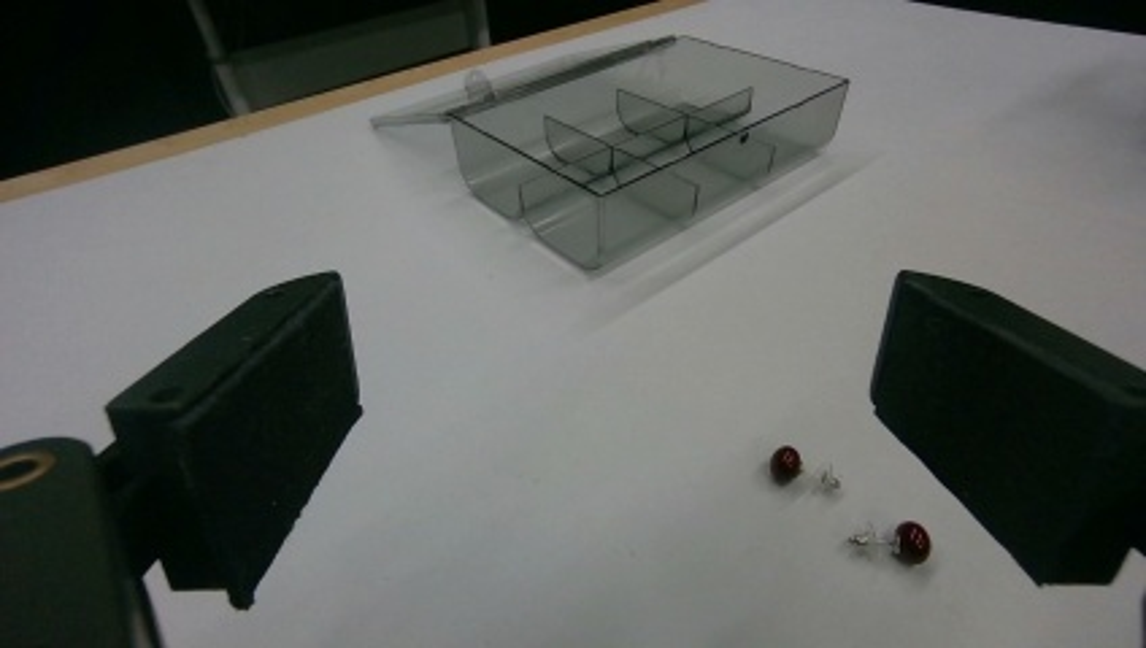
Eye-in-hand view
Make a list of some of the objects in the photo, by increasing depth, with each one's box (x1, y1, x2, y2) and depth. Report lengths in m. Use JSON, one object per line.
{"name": "red stud earring", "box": [846, 521, 932, 564], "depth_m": 0.163}
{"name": "red stud earring", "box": [770, 446, 841, 491], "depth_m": 0.184}
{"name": "clear plastic compartment box", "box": [373, 38, 849, 270], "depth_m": 0.323}

